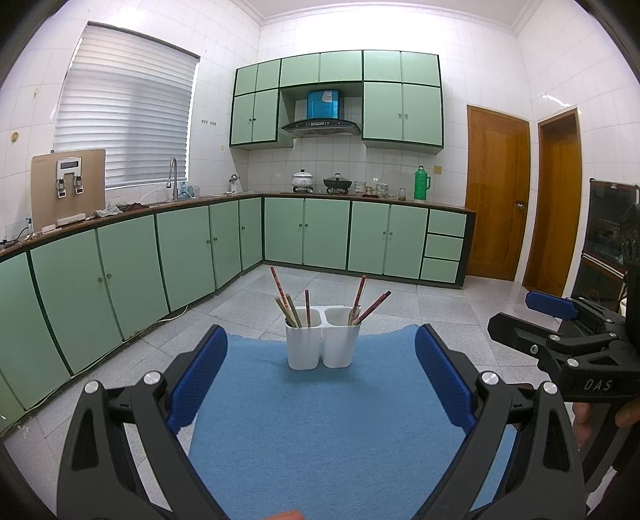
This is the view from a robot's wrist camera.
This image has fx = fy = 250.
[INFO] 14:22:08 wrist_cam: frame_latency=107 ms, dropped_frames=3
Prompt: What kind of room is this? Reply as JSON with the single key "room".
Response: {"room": "kitchen"}

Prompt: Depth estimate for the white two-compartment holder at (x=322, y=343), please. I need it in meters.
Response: 0.49 m

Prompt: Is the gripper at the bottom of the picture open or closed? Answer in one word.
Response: Open

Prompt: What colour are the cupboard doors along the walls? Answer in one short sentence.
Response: The cupboard doors are light green.

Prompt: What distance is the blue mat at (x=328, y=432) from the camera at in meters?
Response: 0.34 m

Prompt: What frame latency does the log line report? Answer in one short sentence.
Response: The reported frame latency is 107 ms.

